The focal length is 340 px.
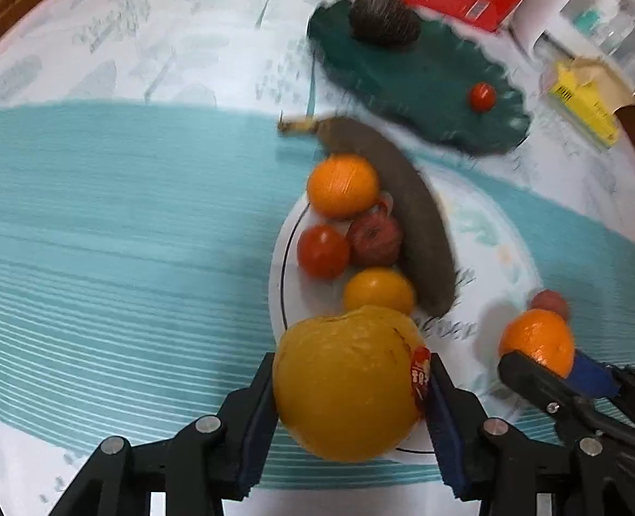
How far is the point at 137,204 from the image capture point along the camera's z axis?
0.571 ft

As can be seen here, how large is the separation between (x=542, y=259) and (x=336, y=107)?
207mm

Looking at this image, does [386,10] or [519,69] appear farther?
[519,69]

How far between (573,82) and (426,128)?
1.097 ft

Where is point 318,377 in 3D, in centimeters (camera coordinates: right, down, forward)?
(0.0, 3.1, 8.3)

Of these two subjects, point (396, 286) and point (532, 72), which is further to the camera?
point (532, 72)

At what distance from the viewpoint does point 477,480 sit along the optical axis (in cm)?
5.3

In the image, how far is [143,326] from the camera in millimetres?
150

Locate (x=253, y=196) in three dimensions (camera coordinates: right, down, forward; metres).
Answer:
(-0.038, -0.036, 0.192)

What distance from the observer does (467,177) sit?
24.3cm

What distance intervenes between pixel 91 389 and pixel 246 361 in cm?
8.5

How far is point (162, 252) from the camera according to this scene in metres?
0.167

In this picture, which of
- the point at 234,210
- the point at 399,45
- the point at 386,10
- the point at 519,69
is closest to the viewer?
the point at 234,210

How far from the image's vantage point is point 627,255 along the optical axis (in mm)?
281

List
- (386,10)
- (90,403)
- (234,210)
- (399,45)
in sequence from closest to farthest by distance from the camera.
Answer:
(90,403), (234,210), (386,10), (399,45)

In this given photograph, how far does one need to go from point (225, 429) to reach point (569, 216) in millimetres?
348

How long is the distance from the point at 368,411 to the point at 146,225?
6.05 inches

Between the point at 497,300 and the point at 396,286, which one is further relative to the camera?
the point at 497,300

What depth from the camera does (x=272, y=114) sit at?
22.1 centimetres

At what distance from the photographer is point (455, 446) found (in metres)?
0.063

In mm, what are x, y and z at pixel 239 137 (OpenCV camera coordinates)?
(-52, -79, 207)

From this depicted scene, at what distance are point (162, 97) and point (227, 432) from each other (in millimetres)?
231

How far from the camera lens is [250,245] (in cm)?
18.0
